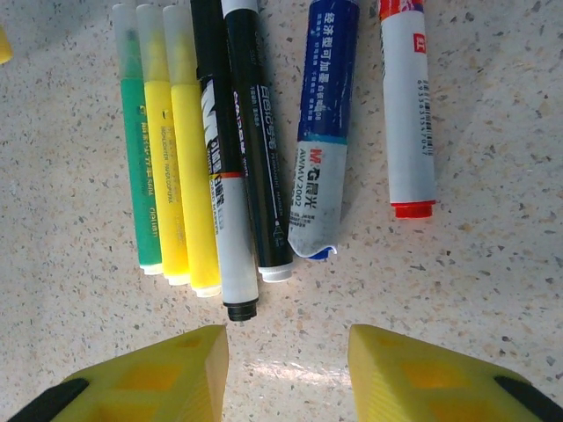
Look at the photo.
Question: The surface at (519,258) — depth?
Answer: approx. 11.8 centimetres

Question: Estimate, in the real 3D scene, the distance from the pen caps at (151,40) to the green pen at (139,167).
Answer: approx. 6.1 centimetres

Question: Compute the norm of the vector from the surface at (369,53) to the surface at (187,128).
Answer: approx. 8.3 centimetres

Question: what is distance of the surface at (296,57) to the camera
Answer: approx. 14.5 centimetres

